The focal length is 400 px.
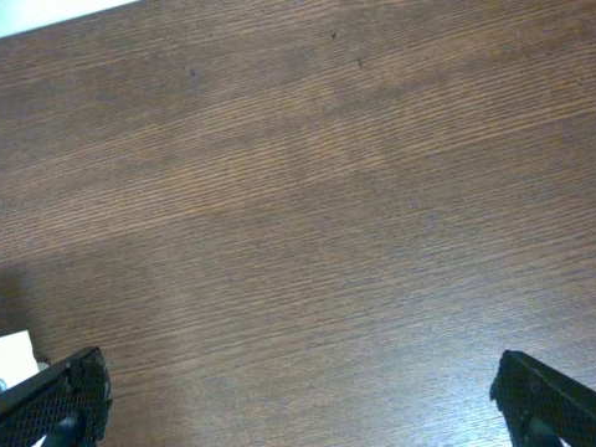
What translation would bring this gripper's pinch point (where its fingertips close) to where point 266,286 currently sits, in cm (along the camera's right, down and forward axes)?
(-2.1, 0.6, 16.9)

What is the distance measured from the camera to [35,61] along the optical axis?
0.271 m

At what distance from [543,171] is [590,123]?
45 mm

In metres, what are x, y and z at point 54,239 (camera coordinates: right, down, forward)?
(-0.163, 0.010, 0.269)

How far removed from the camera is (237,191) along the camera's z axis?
0.871 feet

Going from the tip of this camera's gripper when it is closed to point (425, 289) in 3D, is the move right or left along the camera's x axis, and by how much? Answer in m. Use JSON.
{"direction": "right", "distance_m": 0.082}

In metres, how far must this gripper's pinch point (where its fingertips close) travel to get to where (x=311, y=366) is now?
0.178

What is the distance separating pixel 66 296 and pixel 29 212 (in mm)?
61

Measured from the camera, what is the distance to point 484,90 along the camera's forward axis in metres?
0.262

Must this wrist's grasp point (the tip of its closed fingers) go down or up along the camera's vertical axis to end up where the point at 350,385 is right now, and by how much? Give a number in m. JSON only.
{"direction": "down", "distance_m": 0.071}

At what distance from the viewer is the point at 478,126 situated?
262 mm

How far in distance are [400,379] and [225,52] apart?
0.244 metres

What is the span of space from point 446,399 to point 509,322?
6.5 centimetres

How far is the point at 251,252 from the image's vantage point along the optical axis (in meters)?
0.265

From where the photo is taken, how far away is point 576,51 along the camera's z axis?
0.856 ft

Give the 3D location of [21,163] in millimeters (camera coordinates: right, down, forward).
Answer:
(-186, -41, 270)

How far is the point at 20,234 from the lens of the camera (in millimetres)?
269

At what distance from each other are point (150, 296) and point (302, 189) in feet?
0.401

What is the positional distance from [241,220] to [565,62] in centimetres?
23.7

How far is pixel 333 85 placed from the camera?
0.265 meters

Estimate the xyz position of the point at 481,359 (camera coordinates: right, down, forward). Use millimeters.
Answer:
(119, 88, 260)

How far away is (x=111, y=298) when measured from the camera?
0.267 metres
